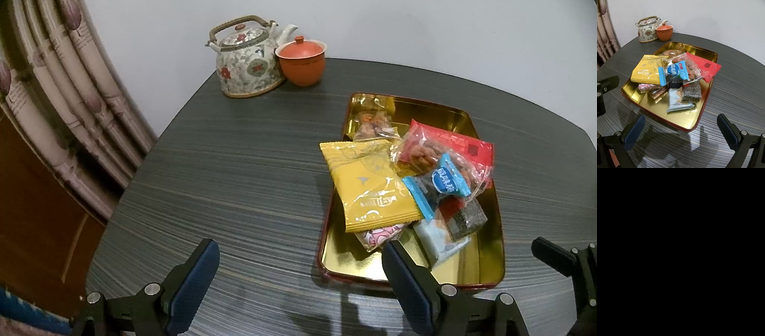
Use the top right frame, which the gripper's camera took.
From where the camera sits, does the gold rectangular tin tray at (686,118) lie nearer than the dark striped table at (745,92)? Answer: Yes
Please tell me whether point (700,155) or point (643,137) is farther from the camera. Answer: Point (643,137)
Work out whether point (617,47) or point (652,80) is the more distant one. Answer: Point (617,47)
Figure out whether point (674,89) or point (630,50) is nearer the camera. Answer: Point (674,89)
